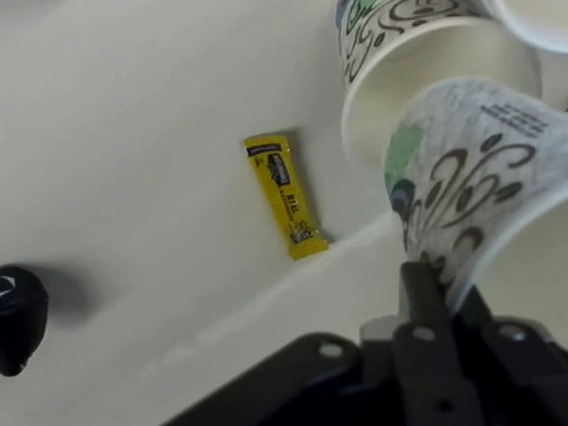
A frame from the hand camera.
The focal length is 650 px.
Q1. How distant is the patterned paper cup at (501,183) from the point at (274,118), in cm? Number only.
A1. 26.7

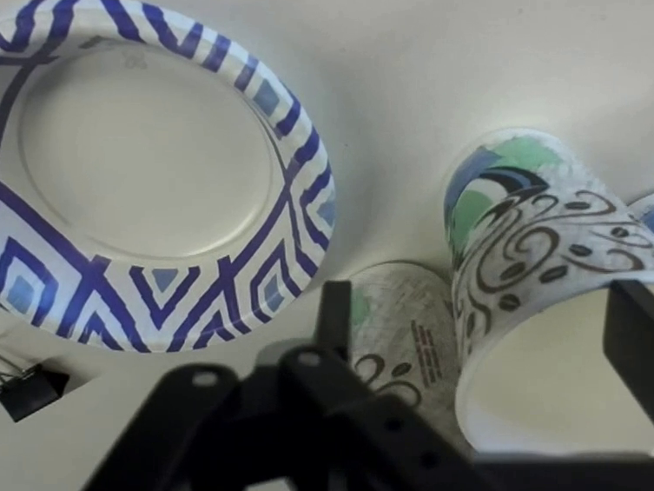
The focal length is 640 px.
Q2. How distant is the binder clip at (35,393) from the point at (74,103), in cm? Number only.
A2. 16.0

